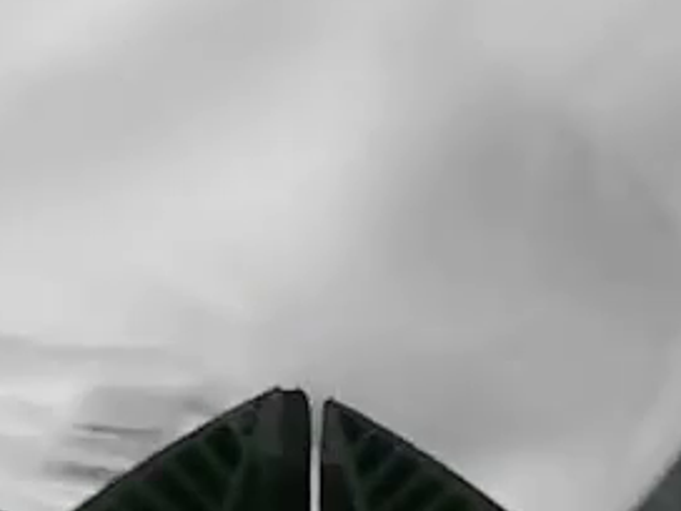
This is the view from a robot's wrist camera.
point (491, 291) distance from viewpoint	158 mm
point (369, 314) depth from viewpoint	159 mm
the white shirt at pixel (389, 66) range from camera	146 mm
